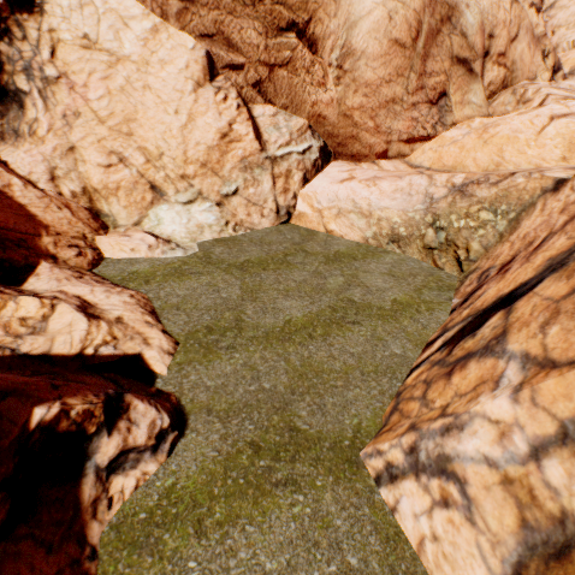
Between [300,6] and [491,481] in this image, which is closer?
[491,481]

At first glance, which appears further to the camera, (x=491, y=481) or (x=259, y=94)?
(x=259, y=94)

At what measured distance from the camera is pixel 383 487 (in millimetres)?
5564

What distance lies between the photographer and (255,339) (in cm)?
824

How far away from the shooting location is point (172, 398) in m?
6.65

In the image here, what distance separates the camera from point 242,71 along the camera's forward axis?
1373 cm

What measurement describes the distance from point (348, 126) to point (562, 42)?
40040 mm

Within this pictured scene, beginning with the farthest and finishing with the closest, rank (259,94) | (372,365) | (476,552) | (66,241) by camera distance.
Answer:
(259,94), (66,241), (372,365), (476,552)

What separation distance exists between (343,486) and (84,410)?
12.0 ft

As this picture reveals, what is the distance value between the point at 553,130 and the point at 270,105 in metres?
10.1

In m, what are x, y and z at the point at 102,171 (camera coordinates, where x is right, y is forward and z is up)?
(-5.57, 12.00, 3.55)

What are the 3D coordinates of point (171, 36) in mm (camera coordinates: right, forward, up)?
(-3967, 13185, 8663)

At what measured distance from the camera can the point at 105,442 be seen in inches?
215

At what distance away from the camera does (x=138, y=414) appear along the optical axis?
5.89 metres

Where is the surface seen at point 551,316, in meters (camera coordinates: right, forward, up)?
(3.50, 4.87, -0.39)

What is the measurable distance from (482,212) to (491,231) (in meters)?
0.60

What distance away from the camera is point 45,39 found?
12.3m

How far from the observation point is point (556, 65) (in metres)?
20.7

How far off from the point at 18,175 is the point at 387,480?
12.1m

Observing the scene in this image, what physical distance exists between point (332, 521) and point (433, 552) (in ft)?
4.18

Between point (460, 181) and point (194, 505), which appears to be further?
point (460, 181)

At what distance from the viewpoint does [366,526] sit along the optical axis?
5.16 metres

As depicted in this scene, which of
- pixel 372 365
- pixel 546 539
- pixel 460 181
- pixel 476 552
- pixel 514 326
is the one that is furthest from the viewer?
pixel 460 181
